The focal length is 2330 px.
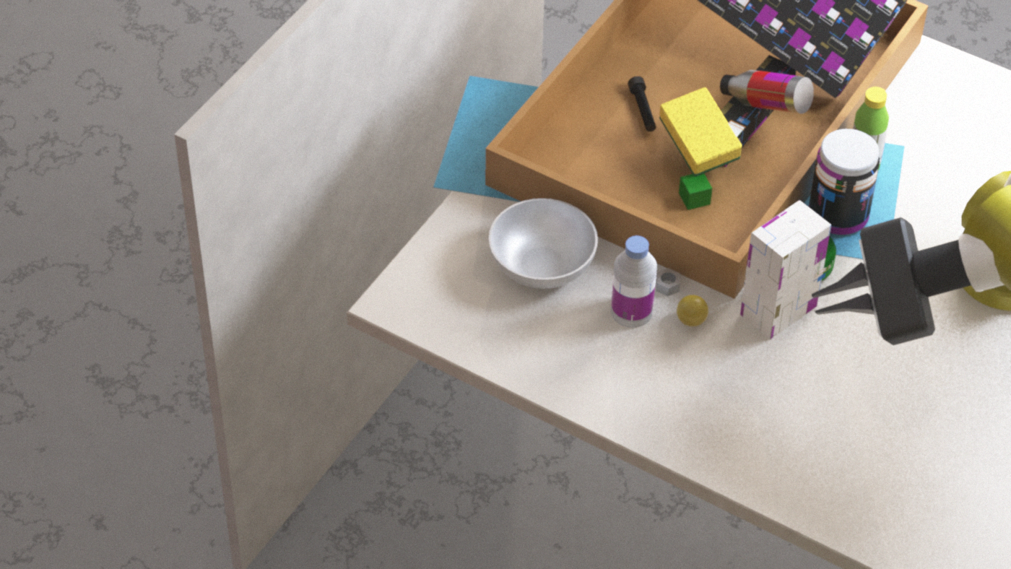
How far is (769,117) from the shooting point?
3401 mm

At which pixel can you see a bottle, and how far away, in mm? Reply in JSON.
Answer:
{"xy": [633, 284], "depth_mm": 3074}

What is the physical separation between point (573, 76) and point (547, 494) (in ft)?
2.808

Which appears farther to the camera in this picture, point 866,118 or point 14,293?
point 14,293

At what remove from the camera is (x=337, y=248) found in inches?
143.02

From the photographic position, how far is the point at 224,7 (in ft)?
15.524

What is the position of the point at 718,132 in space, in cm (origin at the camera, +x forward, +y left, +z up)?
(327.1, -30.0, 21.3)

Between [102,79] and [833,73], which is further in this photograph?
[102,79]

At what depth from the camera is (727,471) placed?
2986 millimetres

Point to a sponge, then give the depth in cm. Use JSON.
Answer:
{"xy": [700, 131], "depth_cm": 327.2}

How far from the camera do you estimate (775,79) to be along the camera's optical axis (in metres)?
3.297

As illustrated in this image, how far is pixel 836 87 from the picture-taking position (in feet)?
11.055

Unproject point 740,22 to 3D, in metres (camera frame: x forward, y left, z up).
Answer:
(3.389, -0.342, 0.382)

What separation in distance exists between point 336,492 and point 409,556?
0.181m

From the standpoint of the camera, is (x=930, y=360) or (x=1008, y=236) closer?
(x=1008, y=236)

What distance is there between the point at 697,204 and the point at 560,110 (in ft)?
0.884

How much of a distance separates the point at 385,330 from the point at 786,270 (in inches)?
21.35

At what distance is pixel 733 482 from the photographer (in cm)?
297.5

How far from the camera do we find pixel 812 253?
3.059 m
